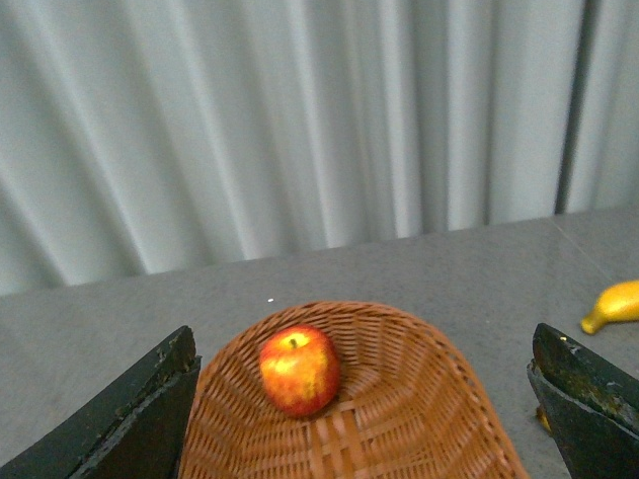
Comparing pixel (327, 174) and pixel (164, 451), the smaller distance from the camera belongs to pixel (164, 451).
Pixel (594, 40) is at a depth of 19.6 inches.
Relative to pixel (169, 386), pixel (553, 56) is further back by 16.7 inches.
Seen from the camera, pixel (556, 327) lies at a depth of 16.7 inches.
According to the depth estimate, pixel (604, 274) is 19.1 inches from the camera.
